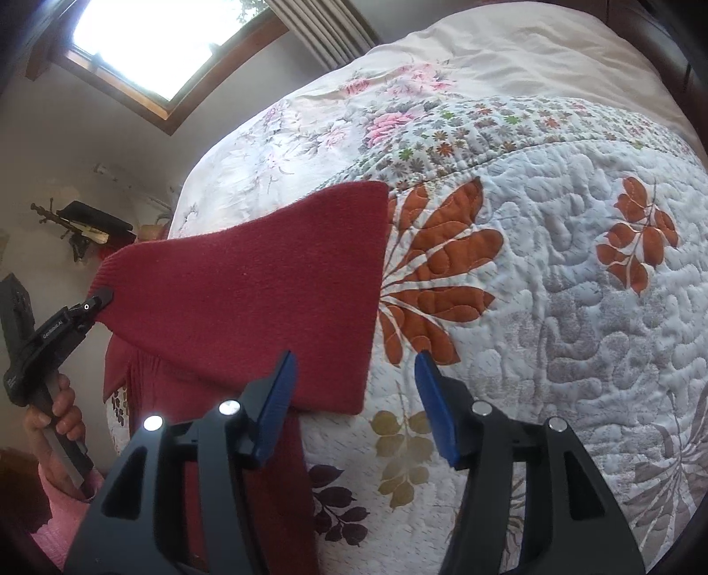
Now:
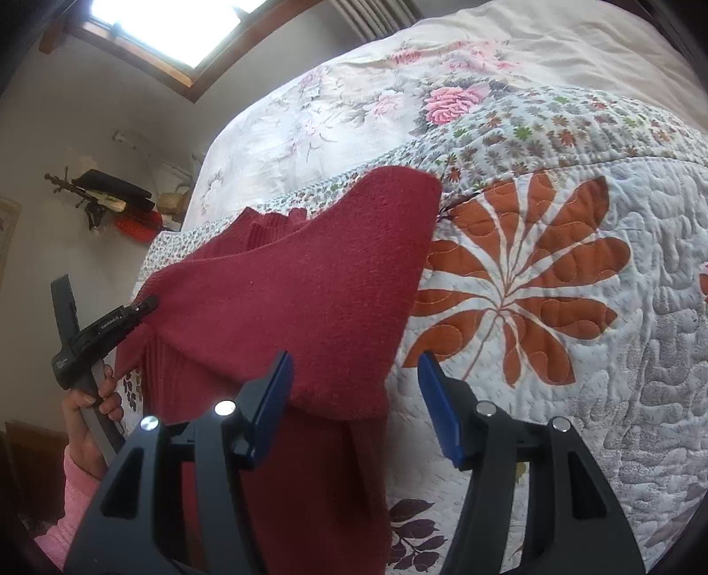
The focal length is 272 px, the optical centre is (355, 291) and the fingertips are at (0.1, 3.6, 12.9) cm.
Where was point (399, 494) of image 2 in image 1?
[311, 459]
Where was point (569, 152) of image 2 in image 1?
[447, 162]
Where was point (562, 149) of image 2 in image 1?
[440, 161]
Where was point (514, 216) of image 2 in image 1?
[390, 227]
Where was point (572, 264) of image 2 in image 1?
[444, 258]
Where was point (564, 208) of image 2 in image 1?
[437, 212]
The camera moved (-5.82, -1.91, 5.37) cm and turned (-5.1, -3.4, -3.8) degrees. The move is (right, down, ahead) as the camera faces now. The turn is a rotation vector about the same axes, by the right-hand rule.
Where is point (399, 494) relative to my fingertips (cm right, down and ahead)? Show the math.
In image 1: (311, 459)
Lens distortion: too large to triangulate
Depth by eye ≈ 13.6 cm
Right of the camera ≈ 2.8 cm
Down from the camera ≈ 12.9 cm
From the fingertips = (right, down, depth) - fingertips = (2.8, 12.9, 13.6) - (0.1, 3.6, 12.9) = (2.7, 9.3, 0.7) cm
Between the fingers? no
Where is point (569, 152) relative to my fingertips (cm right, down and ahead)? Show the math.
In image 1: (447, 162)
Lens distortion: too large to triangulate
Depth by eye ≈ 13.0 cm
Right of the camera ≈ 15.3 cm
Down from the camera ≈ -10.0 cm
From the fingertips = (right, down, depth) - fingertips = (15.3, -10.0, 13.0) - (0.1, 3.6, 12.9) = (15.2, -13.6, 0.1) cm
Between the fingers? no
